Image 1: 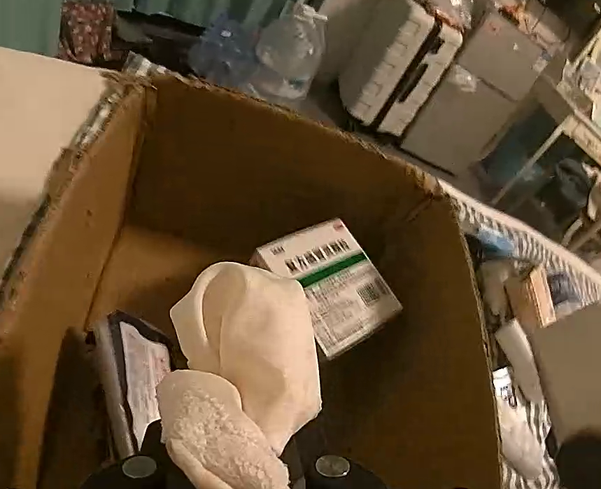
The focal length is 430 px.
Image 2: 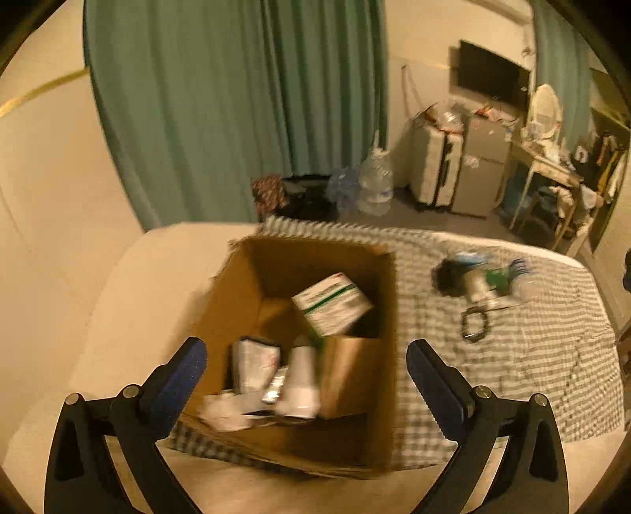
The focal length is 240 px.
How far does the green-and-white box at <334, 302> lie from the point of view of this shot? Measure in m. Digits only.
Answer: 0.318
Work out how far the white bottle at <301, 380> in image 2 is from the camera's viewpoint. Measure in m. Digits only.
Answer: 0.276
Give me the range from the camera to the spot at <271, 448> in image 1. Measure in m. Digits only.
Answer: 0.082
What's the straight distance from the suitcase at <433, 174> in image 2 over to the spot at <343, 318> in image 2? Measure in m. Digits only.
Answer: 1.559
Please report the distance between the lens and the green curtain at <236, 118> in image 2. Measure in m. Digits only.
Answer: 1.071
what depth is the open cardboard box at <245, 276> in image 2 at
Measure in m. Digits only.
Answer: 0.354
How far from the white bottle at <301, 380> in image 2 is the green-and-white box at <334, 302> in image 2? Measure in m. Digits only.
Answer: 0.109
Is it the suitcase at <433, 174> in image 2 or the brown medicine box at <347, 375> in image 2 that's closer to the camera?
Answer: brown medicine box
